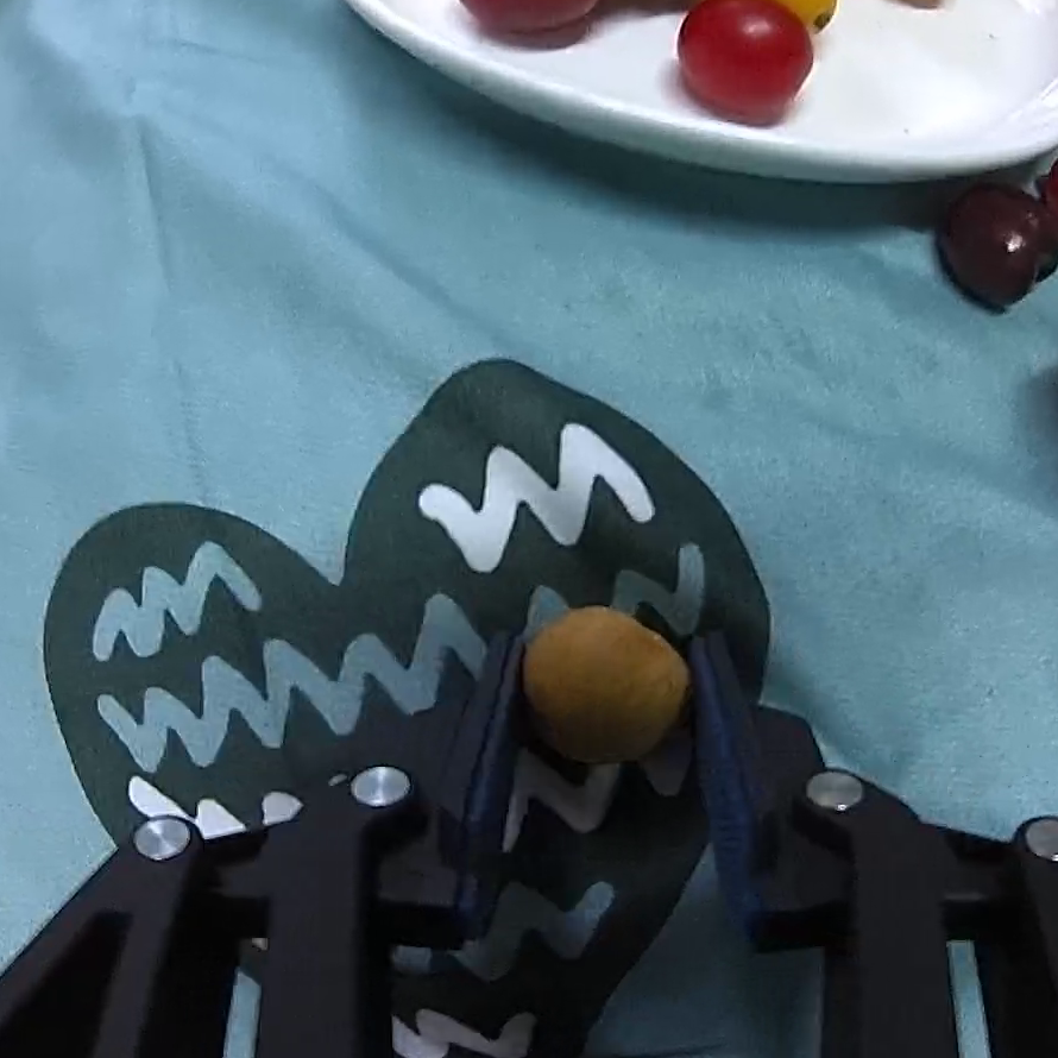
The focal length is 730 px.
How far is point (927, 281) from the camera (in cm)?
15.9
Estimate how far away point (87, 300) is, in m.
0.14
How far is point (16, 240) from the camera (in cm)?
14.6
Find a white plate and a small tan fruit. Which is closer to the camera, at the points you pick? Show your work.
White plate: pixel (983, 79), depth ≈ 18.4 cm
Small tan fruit: pixel (606, 690), depth ≈ 10.5 cm
Comparison: 10.5 < 18.4
Answer: small tan fruit
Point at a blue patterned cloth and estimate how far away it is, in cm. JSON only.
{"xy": [263, 367], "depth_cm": 13.9}
